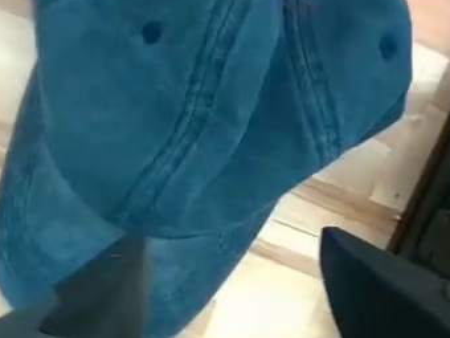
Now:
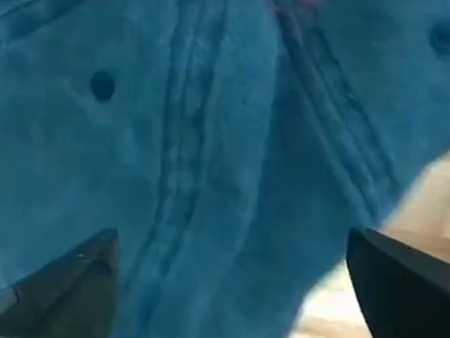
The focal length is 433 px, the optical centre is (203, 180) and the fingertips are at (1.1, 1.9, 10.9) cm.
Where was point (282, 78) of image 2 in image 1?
[278, 51]
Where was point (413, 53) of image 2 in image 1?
[367, 52]
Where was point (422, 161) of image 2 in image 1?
[361, 128]
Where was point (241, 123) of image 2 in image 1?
[247, 74]
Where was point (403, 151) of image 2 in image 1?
[348, 118]
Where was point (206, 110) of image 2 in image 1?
[226, 61]
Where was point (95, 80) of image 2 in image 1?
[147, 27]
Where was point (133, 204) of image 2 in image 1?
[159, 118]
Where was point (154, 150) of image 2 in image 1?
[183, 82]
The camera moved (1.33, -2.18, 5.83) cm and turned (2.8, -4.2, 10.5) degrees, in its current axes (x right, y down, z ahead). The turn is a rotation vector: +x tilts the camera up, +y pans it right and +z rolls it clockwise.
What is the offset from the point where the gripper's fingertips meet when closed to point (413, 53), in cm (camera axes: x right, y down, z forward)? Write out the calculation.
Same point in image 1: (367, 52)
Lens distortion: small
Corrected for the turn = (367, 52) rotated by (-2.8, 4.2, -10.5) degrees = (377, 40)
Disparity in x = 377 - 413 = -36 px
Pixels from centre = 377 - 203 = 174 px
Depth = (focal length * move right - pixels from centre * move ahead) / disparity = (433 * 1.33 - 174 * 5.83) / (-36) = (575.89 - 1014.42) / (-36) = -438.53 / (-36) = 12.2 cm
Right of the camera = (x - centre x) * depth / focal length = (413 - 203) * 12.2 / 433 = 5.9 cm
Down from the camera = (y - centre y) * depth / focal length = (53 - 180) * 12.2 / 433 = -3.6 cm
From the fingertips = (right, down, depth) - fingertips = (5.9, -3.6, 12.2) - (1.1, 1.9, 10.9) = (4.8, -5.5, 1.3) cm
Between the fingers? no
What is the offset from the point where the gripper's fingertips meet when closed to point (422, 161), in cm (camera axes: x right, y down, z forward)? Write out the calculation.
Same point in image 1: (361, 128)
Lens distortion: small
Corrected for the turn = (361, 128) rotated by (-2.8, 4.2, -10.5) degrees = (386, 117)
Disparity in y = 117 - 161 = -44 px
Pixels from centre = 117 - 180 = -63 px
Depth = (focal length * move down - pixels from centre * move ahead) / disparity = (433 * (-2.18) - (-63) * 5.83) / (-44) = (-943.94 - (-367.29)) / (-44) = -576.65 / (-44) = 13.1 cm
Right of the camera = (x - centre x) * depth / focal length = (422 - 203) * 13.1 / 433 = 6.6 cm
Down from the camera = (y - centre y) * depth / focal length = (161 - 180) * 13.1 / 433 = -0.6 cm
From the fingertips = (right, down, depth) - fingertips = (6.6, -0.6, 13.1) - (1.1, 1.9, 10.9) = (5.5, -2.5, 2.2) cm
Between the fingers? no
